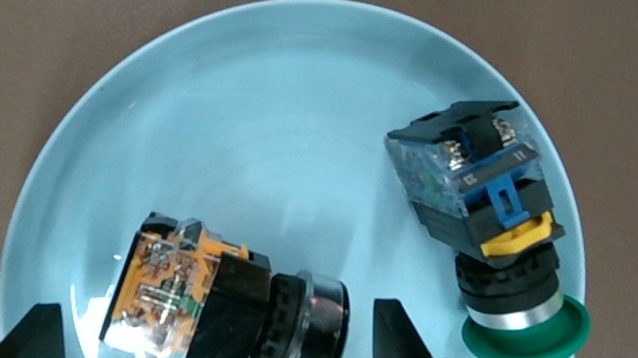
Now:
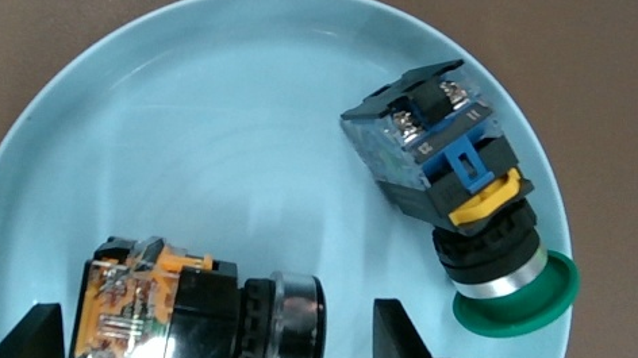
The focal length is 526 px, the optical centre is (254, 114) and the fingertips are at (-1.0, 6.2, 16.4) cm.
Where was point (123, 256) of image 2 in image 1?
[166, 232]
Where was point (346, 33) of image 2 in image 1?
[403, 55]
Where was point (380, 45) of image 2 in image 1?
[433, 71]
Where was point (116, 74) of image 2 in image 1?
[181, 62]
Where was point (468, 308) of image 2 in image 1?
[477, 335]
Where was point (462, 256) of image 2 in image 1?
[484, 285]
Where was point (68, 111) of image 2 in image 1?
[131, 89]
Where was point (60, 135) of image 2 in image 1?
[119, 111]
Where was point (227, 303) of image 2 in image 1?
[259, 292]
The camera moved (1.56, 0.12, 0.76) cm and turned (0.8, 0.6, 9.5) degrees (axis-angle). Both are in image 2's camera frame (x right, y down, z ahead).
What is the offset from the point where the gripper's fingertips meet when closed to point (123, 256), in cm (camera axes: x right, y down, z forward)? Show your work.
Same point in image 1: (166, 232)
Lens distortion: small
Corrected for the turn = (166, 232) rotated by (-0.8, -0.6, -9.5) degrees = (181, 253)
Parallax in x = 181 - 123 = 58 px
Pixels from centre = 181 - 254 = -73 px
Depth = (focal length × move right - pixels from centre × move ahead) / parallax = (526 × 1.56 - (-73) × 0.76) / 58 = (820.56 - (-55.48)) / 58 = 876.04 / 58 = 15.1 cm
Right of the camera = (x - centre x) × depth / focal length = (123 - 254) × 15.1 / 526 = -3.8 cm
Down from the camera = (y - centre y) × depth / focal length = (256 - 114) × 15.1 / 526 = 4.1 cm
From the fingertips = (right, down, depth) - fingertips = (-3.8, 4.1, 15.1) - (-1.0, 6.2, 16.4) = (-2.8, -2.1, -1.3) cm
Between the fingers? no
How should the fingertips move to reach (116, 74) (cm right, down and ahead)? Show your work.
Same point in image 1: (181, 62)
Lens distortion: small
Corrected for the turn = (181, 62) rotated by (-0.8, -0.6, -9.5) degrees = (169, 83)
Parallax in x = 169 - 116 = 53 px
Pixels from centre = 169 - 254 = -85 px
Depth = (focal length × move right - pixels from centre × move ahead) / parallax = (526 × 1.56 - (-85) × 0.76) / 53 = (820.56 - (-64.6)) / 53 = 885.16 / 53 = 16.7 cm
Right of the camera = (x - centre x) × depth / focal length = (116 - 254) × 16.7 / 526 = -4.4 cm
Down from the camera = (y - centre y) × depth / focal length = (74 - 114) × 16.7 / 526 = -1.3 cm
From the fingertips = (right, down, depth) - fingertips = (-4.4, -1.3, 16.7) - (-1.0, 6.2, 16.4) = (-3.4, -7.5, 0.3) cm
Between the fingers? no
